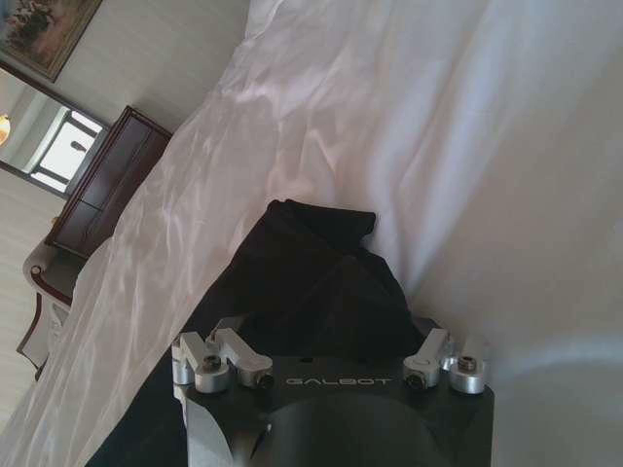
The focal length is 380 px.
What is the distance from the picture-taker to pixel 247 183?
46.0cm

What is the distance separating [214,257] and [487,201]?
1.009 feet

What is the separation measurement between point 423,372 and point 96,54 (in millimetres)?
3501

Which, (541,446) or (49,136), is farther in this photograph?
(49,136)

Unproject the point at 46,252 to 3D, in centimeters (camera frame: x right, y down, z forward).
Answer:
(-183.6, 10.9, 266.5)

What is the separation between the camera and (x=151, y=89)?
3.074 meters

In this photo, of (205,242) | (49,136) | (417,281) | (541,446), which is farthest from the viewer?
(49,136)

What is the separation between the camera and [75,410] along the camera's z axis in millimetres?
538

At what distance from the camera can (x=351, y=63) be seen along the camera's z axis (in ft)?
1.149

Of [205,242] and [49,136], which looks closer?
[205,242]

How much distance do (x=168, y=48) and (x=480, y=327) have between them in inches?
136.29

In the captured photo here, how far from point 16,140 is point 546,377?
3.610 metres

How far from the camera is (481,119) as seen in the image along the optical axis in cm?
19.8

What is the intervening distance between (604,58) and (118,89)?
3445 millimetres

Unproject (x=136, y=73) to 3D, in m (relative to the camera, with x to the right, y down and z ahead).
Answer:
(-1.351, -1.298, 3.003)

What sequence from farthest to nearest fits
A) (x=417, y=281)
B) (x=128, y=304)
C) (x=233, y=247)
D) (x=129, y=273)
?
(x=129, y=273), (x=128, y=304), (x=233, y=247), (x=417, y=281)

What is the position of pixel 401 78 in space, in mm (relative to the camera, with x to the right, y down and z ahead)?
(68, -115, 274)

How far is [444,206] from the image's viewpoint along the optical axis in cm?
19.5

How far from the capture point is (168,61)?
120.29 inches

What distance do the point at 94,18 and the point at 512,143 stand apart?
3480 mm

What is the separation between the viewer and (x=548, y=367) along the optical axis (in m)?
0.129

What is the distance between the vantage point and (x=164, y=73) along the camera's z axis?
10.074 ft

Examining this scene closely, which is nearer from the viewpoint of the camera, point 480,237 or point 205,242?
point 480,237
